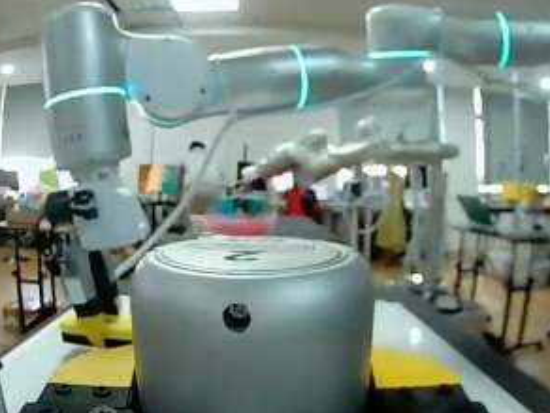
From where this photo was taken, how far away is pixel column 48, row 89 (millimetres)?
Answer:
390 millimetres
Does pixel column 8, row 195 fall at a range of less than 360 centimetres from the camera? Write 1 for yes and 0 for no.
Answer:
0
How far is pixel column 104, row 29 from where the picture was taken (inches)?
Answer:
15.5 inches
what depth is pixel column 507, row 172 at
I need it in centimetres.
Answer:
438.3 centimetres
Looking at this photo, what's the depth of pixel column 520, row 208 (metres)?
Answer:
4.047 metres
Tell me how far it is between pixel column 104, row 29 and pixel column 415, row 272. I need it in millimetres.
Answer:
2320 millimetres
